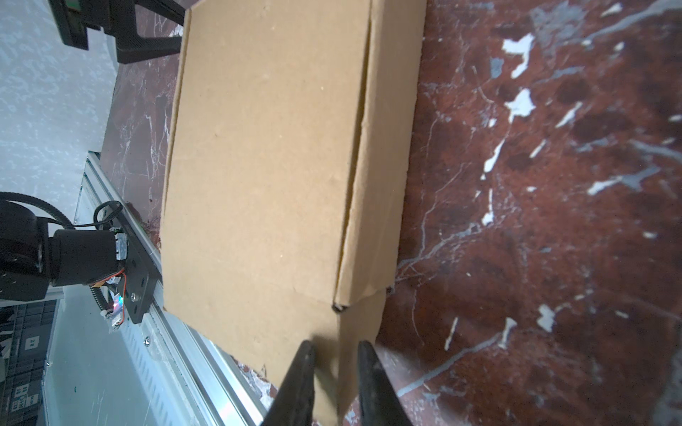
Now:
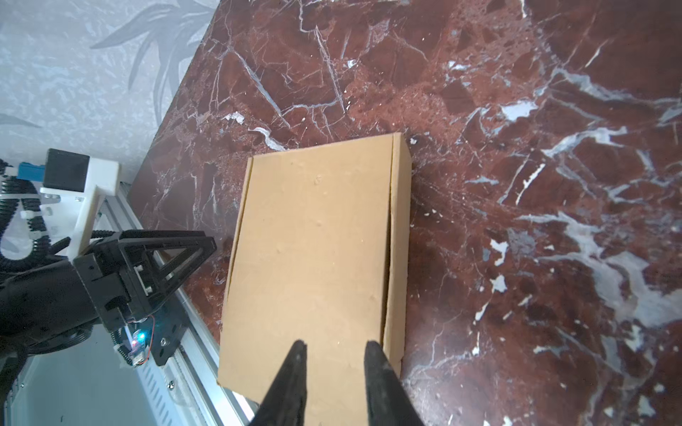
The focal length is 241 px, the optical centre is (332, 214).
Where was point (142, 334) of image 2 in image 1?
[121, 297]
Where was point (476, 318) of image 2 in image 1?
[486, 170]
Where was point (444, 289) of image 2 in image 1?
[434, 143]
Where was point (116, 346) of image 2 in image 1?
[103, 312]
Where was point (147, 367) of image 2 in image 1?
[128, 327]
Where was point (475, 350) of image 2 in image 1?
[487, 218]
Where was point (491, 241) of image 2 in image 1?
[504, 42]
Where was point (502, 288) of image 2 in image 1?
[526, 109]
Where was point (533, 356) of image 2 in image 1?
[588, 201]
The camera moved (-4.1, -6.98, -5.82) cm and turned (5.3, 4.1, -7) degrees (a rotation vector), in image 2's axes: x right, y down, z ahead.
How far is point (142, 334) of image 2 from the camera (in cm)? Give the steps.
Match in image 1: (121, 297)
Lens distortion: small, but non-square pixels can throw off triangulation
Depth ≈ 35.0 cm
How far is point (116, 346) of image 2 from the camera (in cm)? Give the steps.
Match in image 1: (103, 312)
Lens distortion: small, but non-square pixels can throw off triangulation
Depth ≈ 37.5 cm
